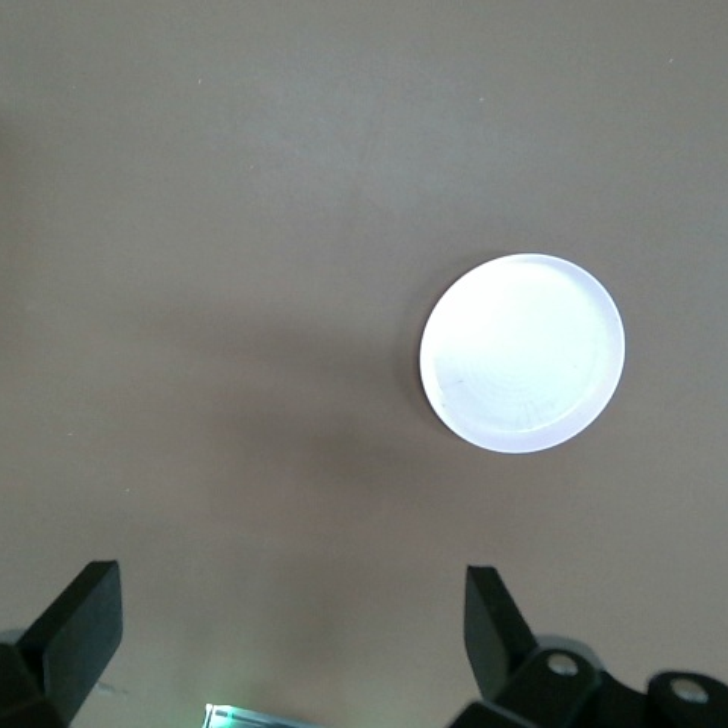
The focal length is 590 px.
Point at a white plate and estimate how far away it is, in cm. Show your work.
Position in the image: (524, 337)
Opposite edges: (449, 426), (595, 280)
Apparent span = √((595 - 449)² + (426 - 280)²) = 206 px
True span ≈ 18.5 cm
Distance = focal length × true span / apparent span = 590 × 18.5 / 206 = 53.0 cm
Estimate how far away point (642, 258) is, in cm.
52.8
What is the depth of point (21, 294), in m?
0.545
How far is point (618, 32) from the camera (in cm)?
48.5
